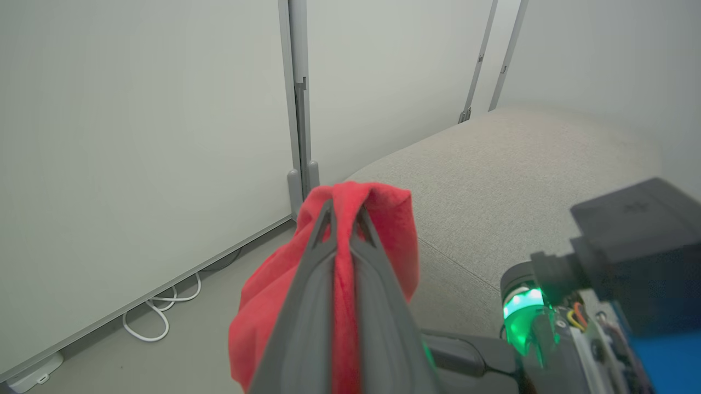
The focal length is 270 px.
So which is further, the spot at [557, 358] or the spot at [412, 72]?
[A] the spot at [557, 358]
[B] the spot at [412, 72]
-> B
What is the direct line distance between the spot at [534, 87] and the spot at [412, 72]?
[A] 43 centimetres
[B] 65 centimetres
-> B
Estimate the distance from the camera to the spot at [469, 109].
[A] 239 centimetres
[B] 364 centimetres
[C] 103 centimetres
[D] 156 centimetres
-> D
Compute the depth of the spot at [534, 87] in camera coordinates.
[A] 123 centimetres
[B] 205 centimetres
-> A
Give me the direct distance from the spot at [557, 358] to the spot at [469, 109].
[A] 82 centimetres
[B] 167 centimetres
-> B
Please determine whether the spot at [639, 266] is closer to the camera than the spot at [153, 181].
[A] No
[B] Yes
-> B
